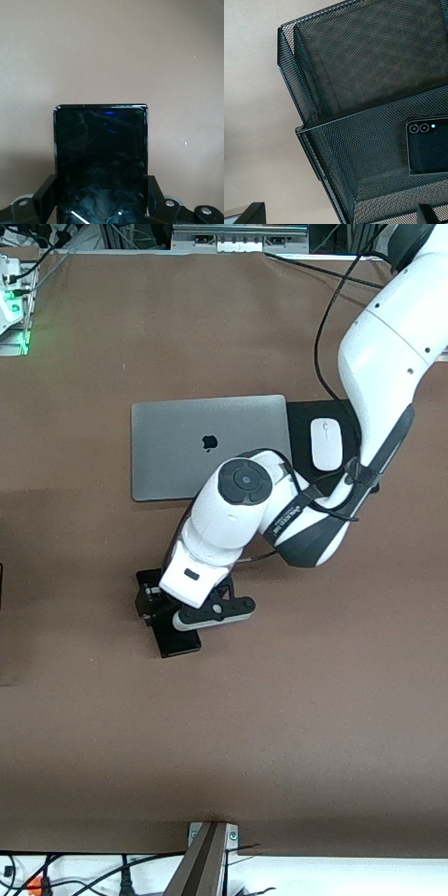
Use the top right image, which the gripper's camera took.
For the next grasp on the square black folded phone @ <434, 144>, shift left or shift right? Tell me briefly. Right, as far as I can tell.
What's the camera depth reading for the square black folded phone @ <434, 144>? Tell me briefly. About 34.1 cm.
